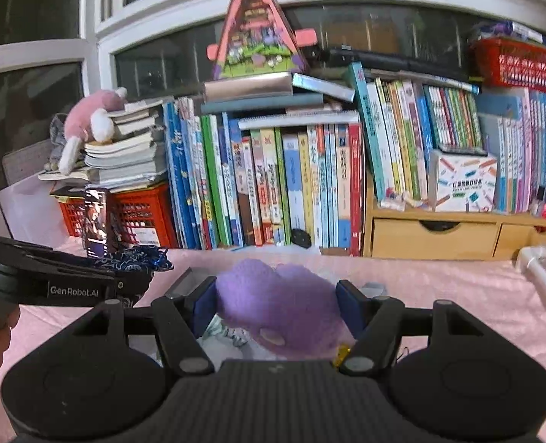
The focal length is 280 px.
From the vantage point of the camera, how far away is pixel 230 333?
11.33 inches

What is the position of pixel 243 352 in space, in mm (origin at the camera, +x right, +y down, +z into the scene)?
(-31, 136, 271)

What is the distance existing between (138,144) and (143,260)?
31.6 centimetres

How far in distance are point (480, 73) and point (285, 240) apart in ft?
1.765

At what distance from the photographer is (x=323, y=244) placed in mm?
537

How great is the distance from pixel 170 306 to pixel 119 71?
2.960ft

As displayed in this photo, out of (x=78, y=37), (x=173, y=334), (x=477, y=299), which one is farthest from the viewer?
(x=78, y=37)

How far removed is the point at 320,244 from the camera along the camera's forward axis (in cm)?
54.0

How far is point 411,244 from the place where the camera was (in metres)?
0.435

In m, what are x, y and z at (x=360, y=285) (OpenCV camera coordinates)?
(0.133, 0.098, 0.410)

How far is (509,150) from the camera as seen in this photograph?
34.4 cm

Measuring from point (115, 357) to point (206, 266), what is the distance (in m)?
0.453

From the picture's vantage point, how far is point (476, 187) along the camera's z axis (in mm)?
382

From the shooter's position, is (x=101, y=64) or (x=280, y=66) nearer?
(x=280, y=66)

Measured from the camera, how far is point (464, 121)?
396 mm

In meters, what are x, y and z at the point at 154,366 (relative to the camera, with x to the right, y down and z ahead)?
(-0.027, 0.032, 0.054)

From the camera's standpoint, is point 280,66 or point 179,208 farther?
point 179,208

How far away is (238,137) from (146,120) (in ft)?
0.623

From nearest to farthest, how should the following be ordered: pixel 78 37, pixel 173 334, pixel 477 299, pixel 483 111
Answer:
pixel 173 334 < pixel 477 299 < pixel 483 111 < pixel 78 37

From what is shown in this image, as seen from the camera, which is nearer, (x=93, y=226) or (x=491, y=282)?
(x=491, y=282)

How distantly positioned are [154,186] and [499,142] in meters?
0.621

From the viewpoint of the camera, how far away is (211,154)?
497 mm

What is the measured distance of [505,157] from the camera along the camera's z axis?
0.352 m
